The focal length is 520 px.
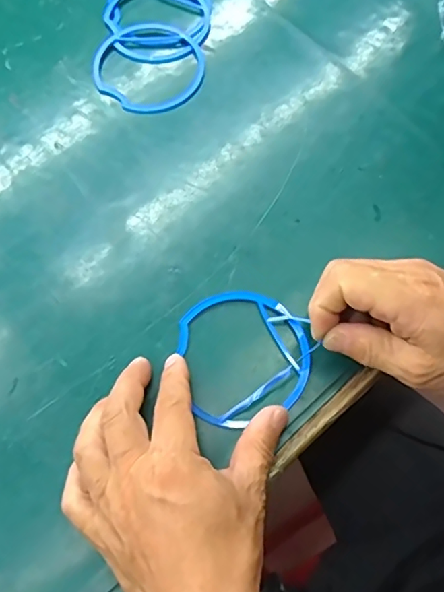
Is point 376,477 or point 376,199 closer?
point 376,199

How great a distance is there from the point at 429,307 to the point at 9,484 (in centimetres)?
27.1

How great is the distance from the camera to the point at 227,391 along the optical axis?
1.137 ft

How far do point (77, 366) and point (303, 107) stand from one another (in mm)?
272

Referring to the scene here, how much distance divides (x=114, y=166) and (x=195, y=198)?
72 millimetres

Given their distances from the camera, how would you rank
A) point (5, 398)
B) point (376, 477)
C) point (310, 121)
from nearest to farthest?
point (5, 398) → point (310, 121) → point (376, 477)

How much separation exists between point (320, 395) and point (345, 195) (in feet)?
0.52

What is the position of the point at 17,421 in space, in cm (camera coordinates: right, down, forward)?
(-13.3, 8.2, 33.9)

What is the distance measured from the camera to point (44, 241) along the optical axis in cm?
38.8

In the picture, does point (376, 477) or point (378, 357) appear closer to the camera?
point (378, 357)

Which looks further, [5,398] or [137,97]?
[137,97]

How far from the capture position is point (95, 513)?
0.957 ft

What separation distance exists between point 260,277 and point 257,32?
0.24 metres

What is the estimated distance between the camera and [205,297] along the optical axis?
1.214 ft

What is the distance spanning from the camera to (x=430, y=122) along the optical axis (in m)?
0.42

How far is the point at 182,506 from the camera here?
25.9 cm

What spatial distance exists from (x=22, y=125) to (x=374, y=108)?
29.0cm

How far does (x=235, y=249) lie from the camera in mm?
385

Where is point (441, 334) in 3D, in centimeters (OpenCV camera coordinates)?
(11.8, 2.1, 27.6)

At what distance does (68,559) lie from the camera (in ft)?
1.00

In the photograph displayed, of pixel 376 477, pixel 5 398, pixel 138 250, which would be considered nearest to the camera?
pixel 5 398

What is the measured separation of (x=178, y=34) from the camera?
1.523 ft

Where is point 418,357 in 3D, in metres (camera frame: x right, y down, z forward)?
(0.110, 0.034, 0.287)
